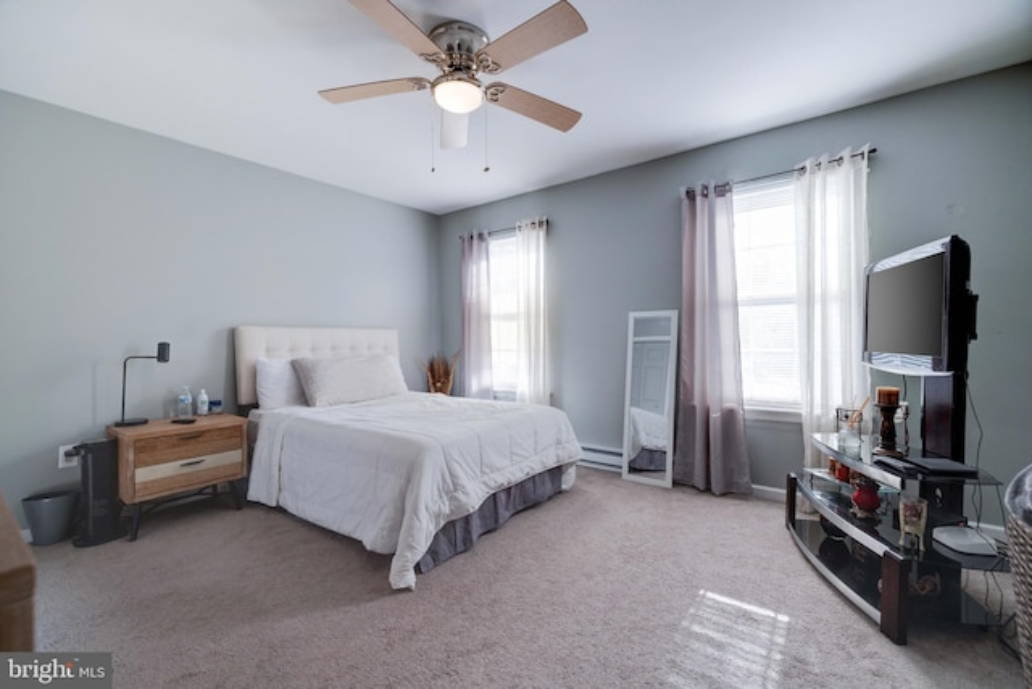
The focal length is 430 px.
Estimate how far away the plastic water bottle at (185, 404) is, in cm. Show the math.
Endpoints: (183, 386), (185, 418)
Actual span ~ 22.4 cm
Span in the image = sqrt((185 - 183)**2 + (418 - 386)**2) = 32 px
Distance = focal length * actual span / span in the image = 430 * 22.4 / 32 = 301.0 cm
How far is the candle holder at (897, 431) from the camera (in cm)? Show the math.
Endpoints: (901, 405), (901, 455)
Actual span ~ 24.5 cm
Span in the image = 455 - 405 = 50 px
Distance = focal length * actual span / span in the image = 430 * 24.5 / 50 = 210.7 cm
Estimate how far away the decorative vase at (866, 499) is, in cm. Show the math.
Endpoints: (865, 477), (865, 518)
Actual span ~ 19.5 cm
Span in the image = 518 - 477 = 41 px
Distance = focal length * actual span / span in the image = 430 * 19.5 / 41 = 204.5 cm
